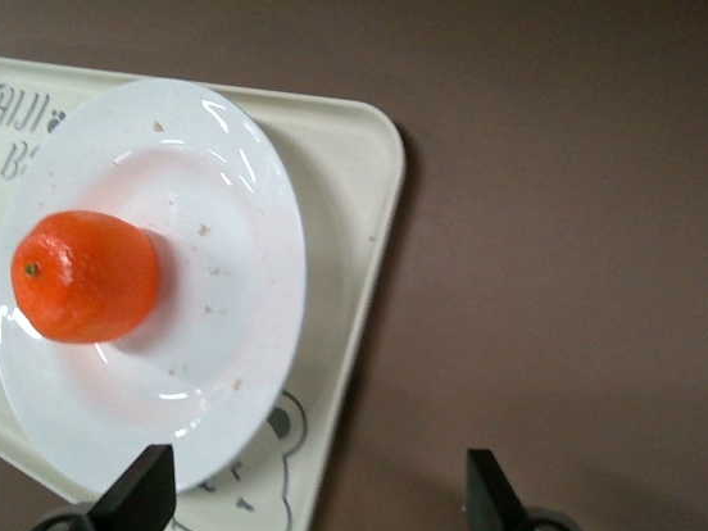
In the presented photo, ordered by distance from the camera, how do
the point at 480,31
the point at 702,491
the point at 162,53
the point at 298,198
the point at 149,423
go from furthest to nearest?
the point at 162,53 > the point at 149,423 > the point at 298,198 > the point at 480,31 > the point at 702,491

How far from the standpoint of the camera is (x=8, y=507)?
1.124ft

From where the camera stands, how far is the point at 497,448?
0.223 m

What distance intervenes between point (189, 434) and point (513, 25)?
0.272 metres

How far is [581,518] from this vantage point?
0.206m

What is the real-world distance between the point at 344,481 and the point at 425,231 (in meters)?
0.133

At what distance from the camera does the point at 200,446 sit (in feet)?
0.871

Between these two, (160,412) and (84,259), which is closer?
(84,259)

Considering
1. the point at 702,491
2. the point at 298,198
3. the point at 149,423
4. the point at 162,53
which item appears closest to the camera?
the point at 702,491

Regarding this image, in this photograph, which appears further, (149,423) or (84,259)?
(149,423)

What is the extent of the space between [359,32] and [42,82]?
25.8 cm

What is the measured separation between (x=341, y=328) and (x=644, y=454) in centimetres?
14.5

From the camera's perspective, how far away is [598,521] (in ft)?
0.668

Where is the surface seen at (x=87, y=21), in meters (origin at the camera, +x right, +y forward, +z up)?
(-0.194, 0.364, 0.178)

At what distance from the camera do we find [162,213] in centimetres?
30.3

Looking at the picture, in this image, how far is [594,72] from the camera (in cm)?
22.4

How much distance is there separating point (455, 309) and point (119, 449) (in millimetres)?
224

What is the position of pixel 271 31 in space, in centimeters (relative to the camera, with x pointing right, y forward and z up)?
(-4.9, 29.8, 13.9)

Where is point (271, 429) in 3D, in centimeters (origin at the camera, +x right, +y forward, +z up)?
(-4.5, 26.7, -8.9)

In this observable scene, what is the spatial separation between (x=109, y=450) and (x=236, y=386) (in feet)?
0.356

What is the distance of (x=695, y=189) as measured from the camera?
20.3cm

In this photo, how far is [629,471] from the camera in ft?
0.660

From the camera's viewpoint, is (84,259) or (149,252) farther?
(149,252)
